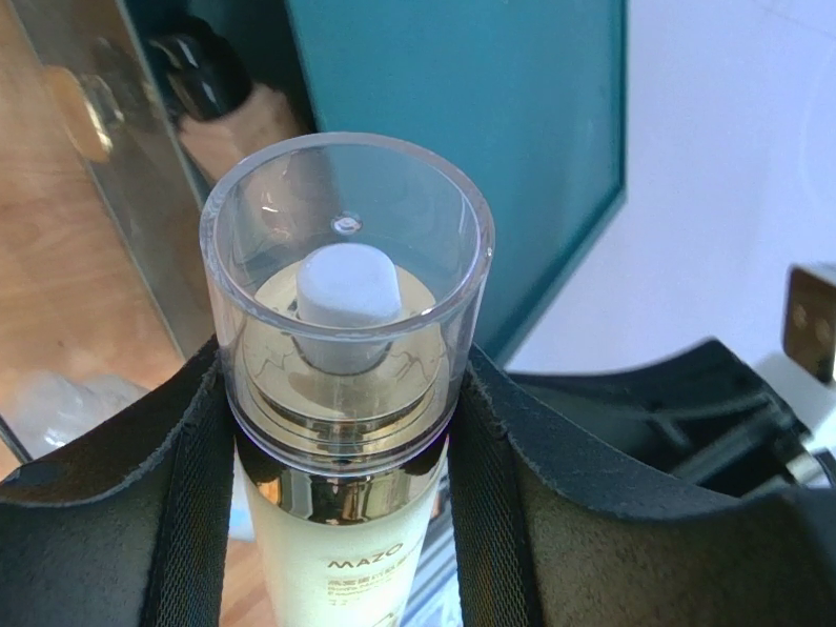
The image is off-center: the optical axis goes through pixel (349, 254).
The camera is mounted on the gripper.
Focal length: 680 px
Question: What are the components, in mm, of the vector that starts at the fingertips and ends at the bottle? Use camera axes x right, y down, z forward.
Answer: (0, -17, -42)

